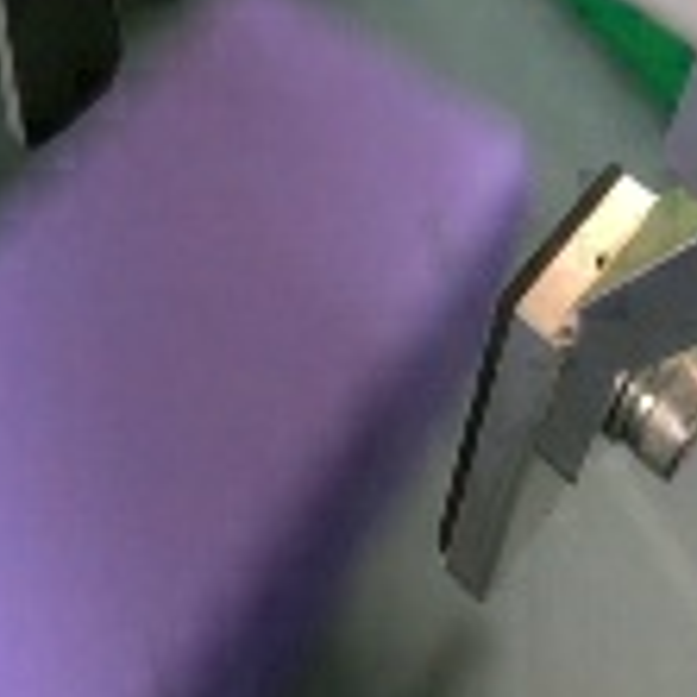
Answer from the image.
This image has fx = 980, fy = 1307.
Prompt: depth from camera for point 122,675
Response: Roughly 4.2 inches.

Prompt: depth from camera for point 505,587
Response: Roughly 6.3 inches.

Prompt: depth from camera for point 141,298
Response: Roughly 5.3 inches.

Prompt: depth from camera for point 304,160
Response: Roughly 5.9 inches.

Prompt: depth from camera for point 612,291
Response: Roughly 4.4 inches.

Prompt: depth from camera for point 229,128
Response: Roughly 6.0 inches.

